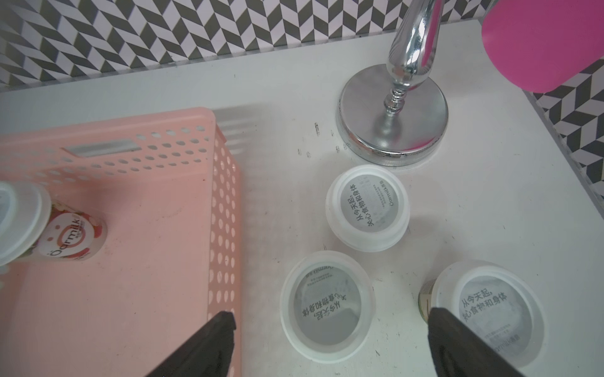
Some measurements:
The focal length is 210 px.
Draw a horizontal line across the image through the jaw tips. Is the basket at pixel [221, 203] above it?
Yes.
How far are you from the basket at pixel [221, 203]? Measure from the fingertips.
14.5 cm.
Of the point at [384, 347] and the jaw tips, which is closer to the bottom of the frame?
The point at [384, 347].
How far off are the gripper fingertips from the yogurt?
27.2 cm.
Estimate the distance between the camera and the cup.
16.3 cm.
